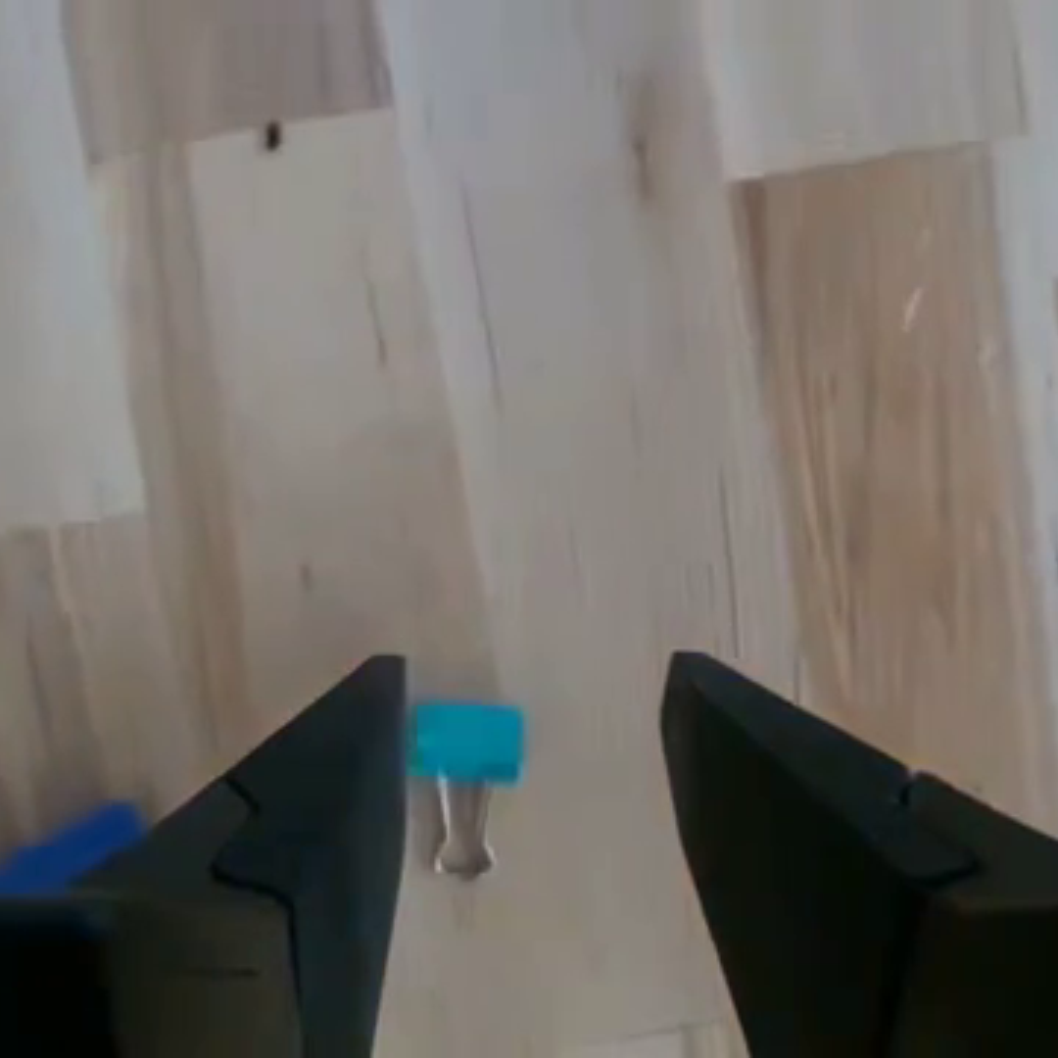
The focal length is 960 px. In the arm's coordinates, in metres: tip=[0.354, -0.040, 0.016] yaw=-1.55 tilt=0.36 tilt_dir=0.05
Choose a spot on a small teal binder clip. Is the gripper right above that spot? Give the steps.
Small teal binder clip: pixel (462, 745)
Where the gripper would land: (537, 665)
Gap right in the image ≈ -0.010 m
Gap up in the image ≈ -0.011 m
Image right, in the arm's axes = (cos(yaw), sin(yaw)) = (cos(-1.55), sin(-1.55)) = (0.021, -1.000)
Image up, in the arm's axes = (-sin(yaw), cos(yaw)) = (1.000, 0.021)
Move = gap right * image right + gap up * image up = -0.010 * (0.021, -1.000) + (-0.011) * (1.000, 0.021) = (-0.011, 0.010) m
Target = tip + move = (0.354, -0.040) + (-0.011, 0.010) = (0.343, -0.030) m
Distance to move = sqrt((-0.011)^2 + 0.010^2) = 0.015 m
Lined up (within 0.02 m)? 0.015 < 0.02, so yes
